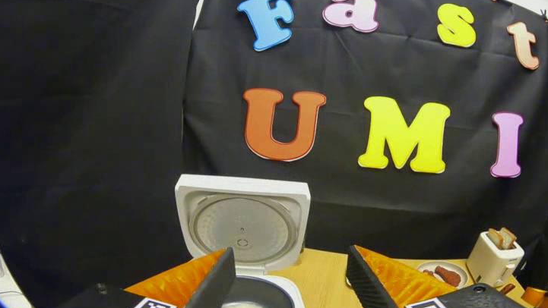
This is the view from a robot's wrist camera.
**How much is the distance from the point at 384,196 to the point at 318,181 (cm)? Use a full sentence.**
As the crow flies, the point at 384,196 to the point at 318,181 is 25cm.

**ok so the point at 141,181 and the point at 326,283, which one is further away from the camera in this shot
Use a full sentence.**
In terms of distance to the camera, between the point at 141,181 and the point at 326,283 the larger belongs to the point at 141,181.

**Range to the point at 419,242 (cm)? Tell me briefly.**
The depth of the point at 419,242 is 77cm.

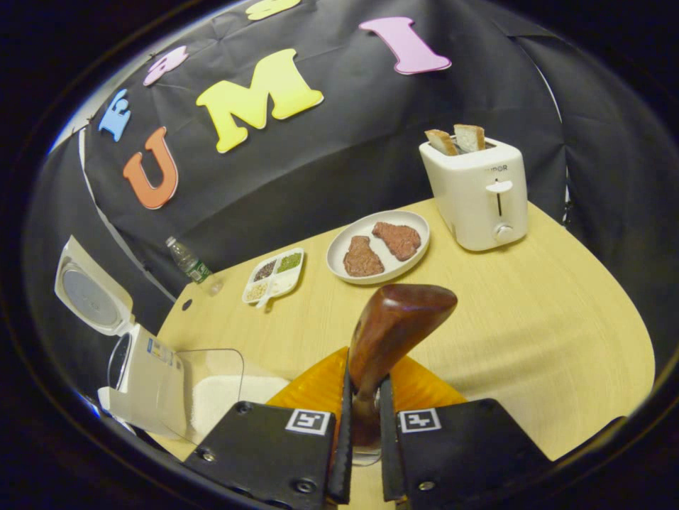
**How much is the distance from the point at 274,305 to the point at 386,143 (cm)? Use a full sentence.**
As the crow flies, the point at 274,305 to the point at 386,143 is 53cm.

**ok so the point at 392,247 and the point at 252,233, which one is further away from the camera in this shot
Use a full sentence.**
In terms of distance to the camera, between the point at 392,247 and the point at 252,233 the larger belongs to the point at 252,233.

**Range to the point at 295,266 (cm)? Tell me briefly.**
The depth of the point at 295,266 is 50cm.

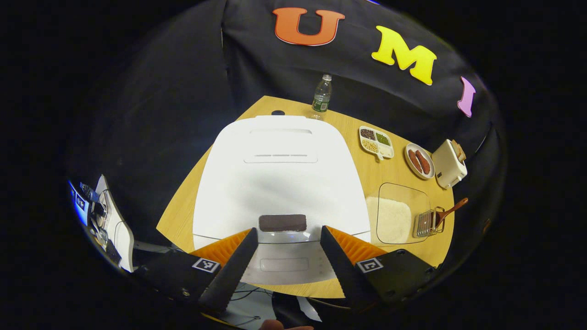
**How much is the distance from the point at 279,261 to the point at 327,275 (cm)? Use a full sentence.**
As the crow flies, the point at 279,261 to the point at 327,275 is 6cm.

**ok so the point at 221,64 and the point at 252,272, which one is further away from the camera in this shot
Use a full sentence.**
In terms of distance to the camera, between the point at 221,64 and the point at 252,272 the larger belongs to the point at 221,64.

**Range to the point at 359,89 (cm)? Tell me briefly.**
The depth of the point at 359,89 is 52cm.

